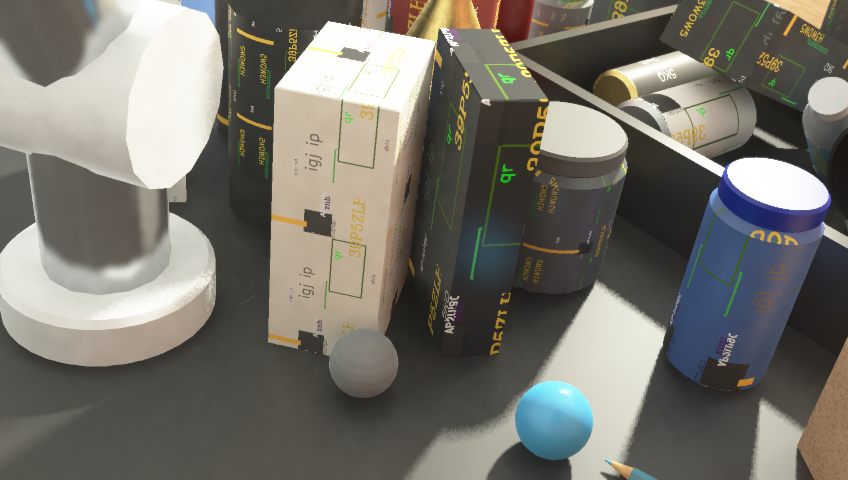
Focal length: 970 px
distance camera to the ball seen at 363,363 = 539 mm
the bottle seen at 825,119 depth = 716 mm
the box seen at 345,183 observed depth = 519 mm
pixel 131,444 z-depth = 516 mm
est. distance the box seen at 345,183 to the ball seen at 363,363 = 101 mm
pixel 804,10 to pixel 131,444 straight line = 3306 mm
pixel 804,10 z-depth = 3338 mm
